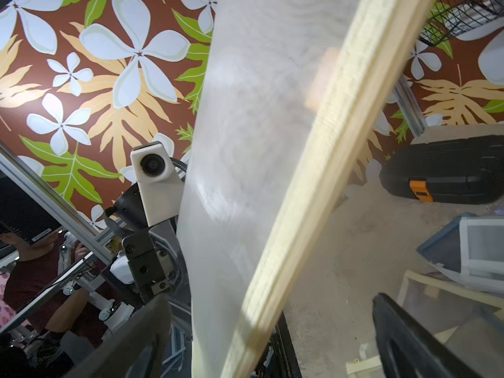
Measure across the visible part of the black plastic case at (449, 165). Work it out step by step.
True size ~ 14.3 cm
Edges: (447, 140), (454, 202)
Size in pixels = sqrt((454 - 447)**2 + (202 - 140)**2) = 62 px
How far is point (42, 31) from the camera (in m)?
0.536
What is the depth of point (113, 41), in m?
0.569
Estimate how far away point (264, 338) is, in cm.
8.7
